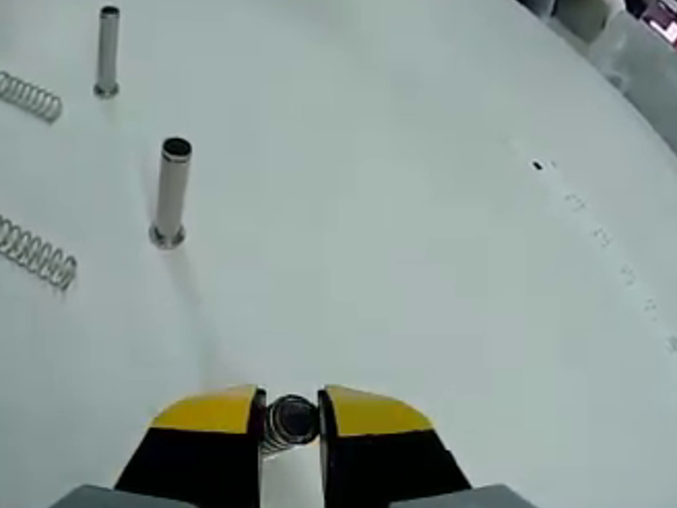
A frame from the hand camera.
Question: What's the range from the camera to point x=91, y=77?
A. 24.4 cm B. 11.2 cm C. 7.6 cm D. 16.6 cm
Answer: A. 24.4 cm

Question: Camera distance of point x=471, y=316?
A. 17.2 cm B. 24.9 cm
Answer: B. 24.9 cm

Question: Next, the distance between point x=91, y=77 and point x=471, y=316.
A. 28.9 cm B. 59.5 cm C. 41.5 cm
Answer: A. 28.9 cm

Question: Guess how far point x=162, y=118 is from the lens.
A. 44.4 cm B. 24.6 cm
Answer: B. 24.6 cm

